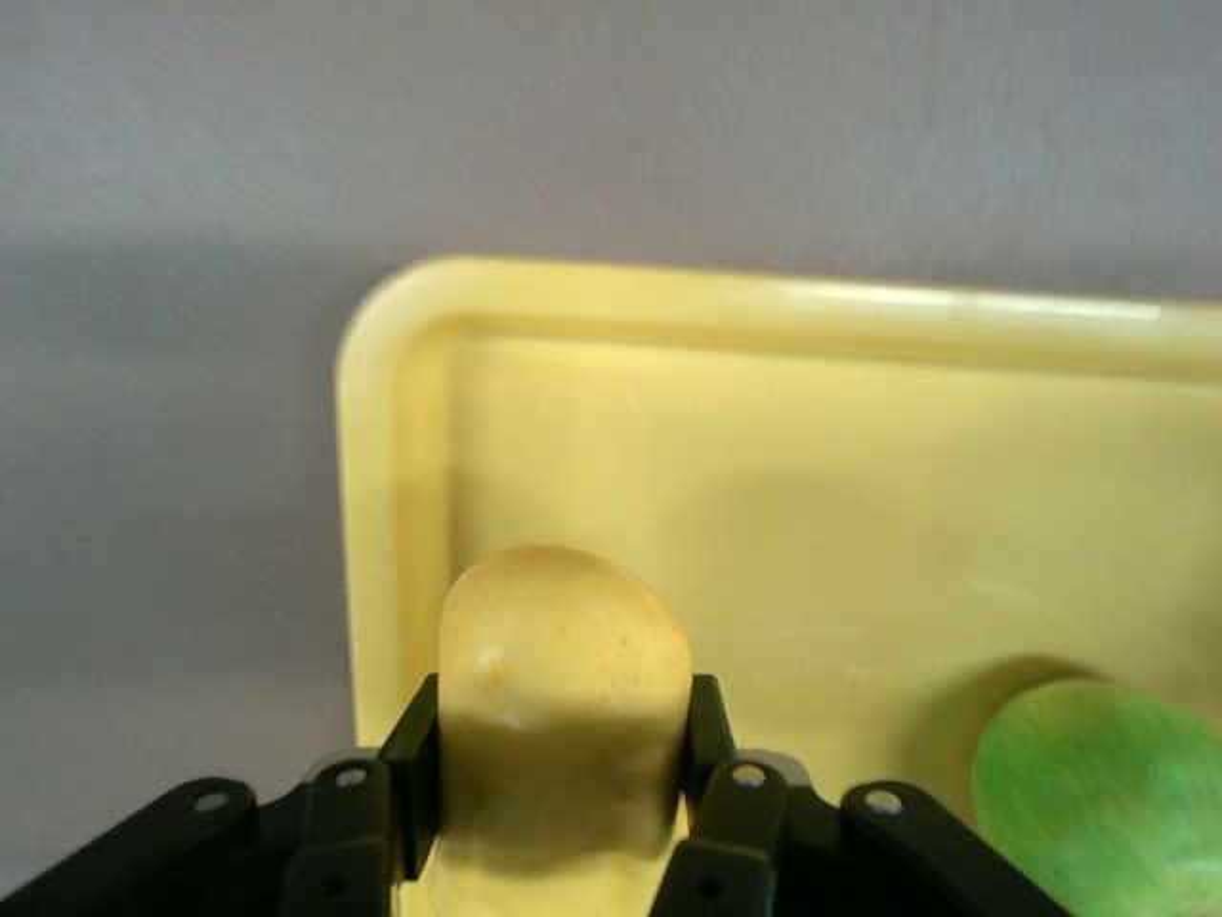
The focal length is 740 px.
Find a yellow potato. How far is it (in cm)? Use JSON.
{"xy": [564, 658], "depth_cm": 12.5}
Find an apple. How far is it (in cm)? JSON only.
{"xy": [1108, 791], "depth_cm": 20.9}
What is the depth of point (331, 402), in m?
0.240
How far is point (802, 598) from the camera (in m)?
0.253
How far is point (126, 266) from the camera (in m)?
0.227
